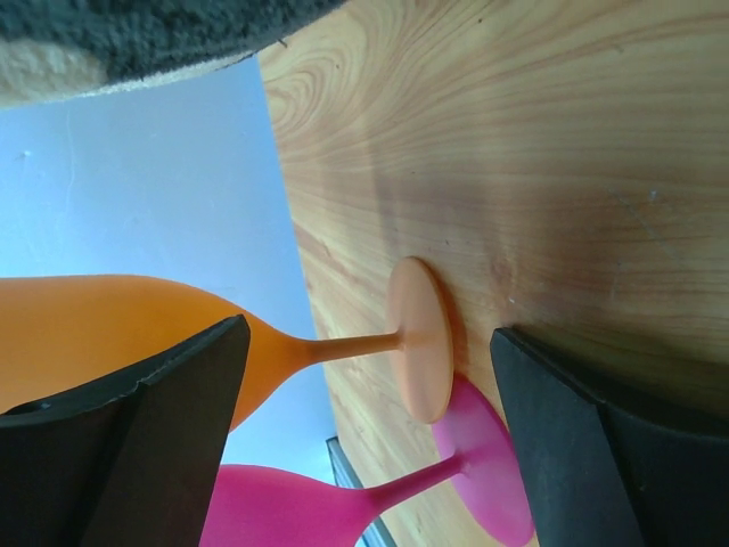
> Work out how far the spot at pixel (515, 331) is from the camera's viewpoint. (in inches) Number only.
5.6
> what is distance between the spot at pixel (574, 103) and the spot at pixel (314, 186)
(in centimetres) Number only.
24.8
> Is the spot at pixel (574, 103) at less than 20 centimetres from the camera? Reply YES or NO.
YES.
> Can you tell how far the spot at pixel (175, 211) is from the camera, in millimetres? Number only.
449
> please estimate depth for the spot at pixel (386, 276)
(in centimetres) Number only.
23.9
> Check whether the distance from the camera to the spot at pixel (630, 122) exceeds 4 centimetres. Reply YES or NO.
YES.
